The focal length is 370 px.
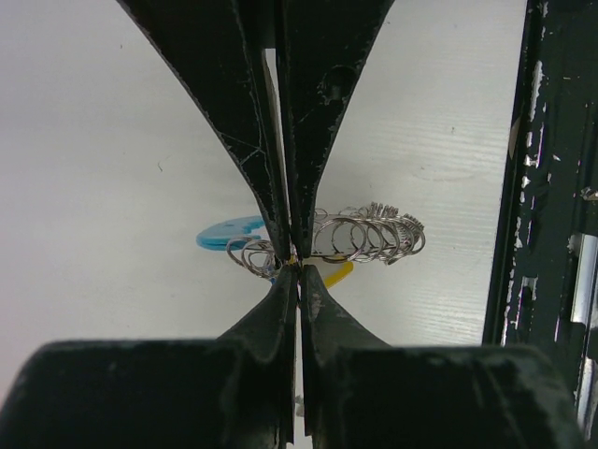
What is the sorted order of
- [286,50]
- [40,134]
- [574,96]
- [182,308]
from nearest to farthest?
[286,50]
[574,96]
[182,308]
[40,134]

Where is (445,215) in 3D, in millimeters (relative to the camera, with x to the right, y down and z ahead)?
(116, -7, 301)

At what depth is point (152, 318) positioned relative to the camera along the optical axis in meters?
0.356

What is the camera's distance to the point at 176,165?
1.139 ft

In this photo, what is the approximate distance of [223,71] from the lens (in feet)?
0.251

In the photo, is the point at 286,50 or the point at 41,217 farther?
the point at 41,217

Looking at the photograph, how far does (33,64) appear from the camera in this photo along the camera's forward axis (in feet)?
1.235

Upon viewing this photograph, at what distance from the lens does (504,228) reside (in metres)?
0.293

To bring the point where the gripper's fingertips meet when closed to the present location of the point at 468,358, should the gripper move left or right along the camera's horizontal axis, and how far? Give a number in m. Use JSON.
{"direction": "right", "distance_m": 0.017}

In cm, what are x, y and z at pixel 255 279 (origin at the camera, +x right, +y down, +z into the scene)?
(-4.5, 5.1, 33.4)

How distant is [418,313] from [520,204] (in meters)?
0.121

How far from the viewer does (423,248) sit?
0.305m

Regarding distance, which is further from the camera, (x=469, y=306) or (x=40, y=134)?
(x=40, y=134)

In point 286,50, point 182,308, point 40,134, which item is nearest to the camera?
point 286,50

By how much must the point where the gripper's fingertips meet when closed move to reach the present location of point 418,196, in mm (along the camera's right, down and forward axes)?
(97, -42, 156)

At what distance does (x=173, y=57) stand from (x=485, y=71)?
295 millimetres

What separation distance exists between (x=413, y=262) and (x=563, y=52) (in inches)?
7.86

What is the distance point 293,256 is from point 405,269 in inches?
7.53

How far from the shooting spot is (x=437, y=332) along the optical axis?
0.305 m

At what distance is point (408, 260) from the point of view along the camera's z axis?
1.009 feet

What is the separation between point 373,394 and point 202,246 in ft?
1.056

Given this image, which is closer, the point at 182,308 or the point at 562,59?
the point at 562,59

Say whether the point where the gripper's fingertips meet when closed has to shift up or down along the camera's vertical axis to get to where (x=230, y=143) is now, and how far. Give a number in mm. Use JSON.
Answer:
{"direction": "up", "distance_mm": 40}

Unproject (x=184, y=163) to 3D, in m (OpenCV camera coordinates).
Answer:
(-0.114, -0.057, 0.345)

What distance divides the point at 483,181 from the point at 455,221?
1.52 inches

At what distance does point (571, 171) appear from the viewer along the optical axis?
0.921ft

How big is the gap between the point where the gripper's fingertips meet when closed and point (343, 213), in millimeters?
172
